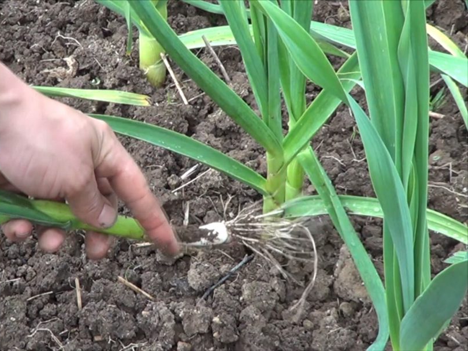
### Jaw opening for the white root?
about 4.1 centimetres

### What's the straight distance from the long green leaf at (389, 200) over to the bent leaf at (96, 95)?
about 26.6 centimetres

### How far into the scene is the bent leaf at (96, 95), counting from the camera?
about 78.6 centimetres

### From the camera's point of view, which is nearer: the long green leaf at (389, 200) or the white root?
the long green leaf

